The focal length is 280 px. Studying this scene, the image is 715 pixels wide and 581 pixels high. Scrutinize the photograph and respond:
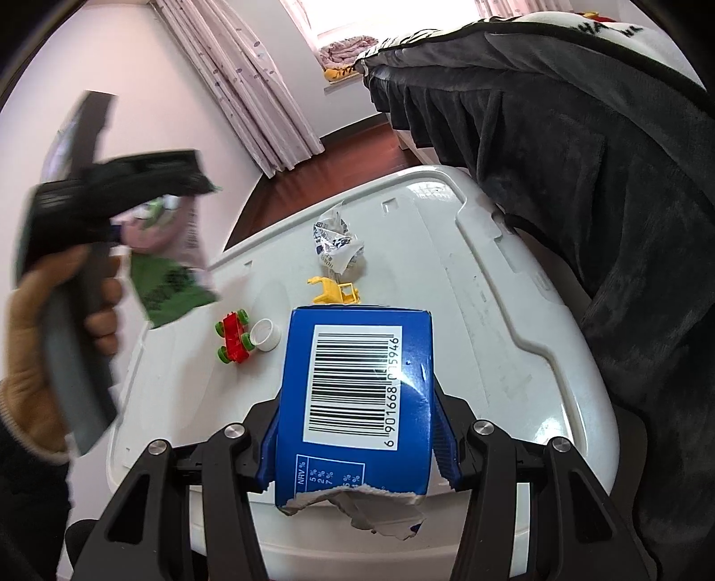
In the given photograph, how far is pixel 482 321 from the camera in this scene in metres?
0.191

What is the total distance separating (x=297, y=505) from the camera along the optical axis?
6.7 cm

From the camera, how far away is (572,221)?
159 mm

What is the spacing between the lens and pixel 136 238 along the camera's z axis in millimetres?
152

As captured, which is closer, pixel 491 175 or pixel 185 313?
pixel 185 313

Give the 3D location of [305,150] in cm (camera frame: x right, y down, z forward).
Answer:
(-38.8, -113.8, 169.2)

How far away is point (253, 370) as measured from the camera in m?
0.259

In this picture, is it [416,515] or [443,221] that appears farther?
[443,221]

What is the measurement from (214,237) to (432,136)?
3.651 ft

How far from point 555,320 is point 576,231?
0.075 meters

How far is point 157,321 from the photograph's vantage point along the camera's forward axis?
0.578 feet

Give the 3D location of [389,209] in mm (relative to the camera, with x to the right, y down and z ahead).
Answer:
(35, -125, 322)

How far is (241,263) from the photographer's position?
0.404m

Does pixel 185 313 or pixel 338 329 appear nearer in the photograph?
pixel 338 329

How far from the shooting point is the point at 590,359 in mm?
131

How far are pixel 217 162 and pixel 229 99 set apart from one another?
586 mm

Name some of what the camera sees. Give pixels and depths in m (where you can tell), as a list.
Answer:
- crumpled white wrapper [334, 243]: 0.280 m
- dark blanket [581, 157]
- lid [492, 335]: 0.181 m
- white cap [267, 335]: 0.272 m
- barcode [352, 393]: 0.080 m
- yellow toy [333, 293]: 0.231 m
